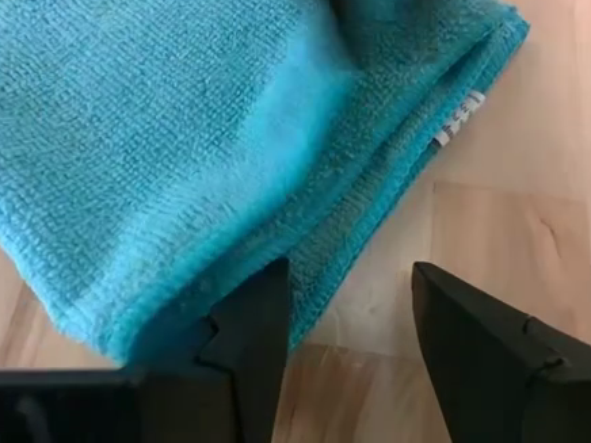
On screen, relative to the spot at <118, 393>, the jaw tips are higher.
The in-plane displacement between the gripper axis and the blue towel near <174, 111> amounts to 4.5 cm to the left and 3.9 cm up.
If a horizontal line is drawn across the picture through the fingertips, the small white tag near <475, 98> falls above it.
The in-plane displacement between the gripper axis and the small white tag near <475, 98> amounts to 3.5 cm to the right and 4.1 cm up.
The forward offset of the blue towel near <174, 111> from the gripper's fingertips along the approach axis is 1.4 cm.
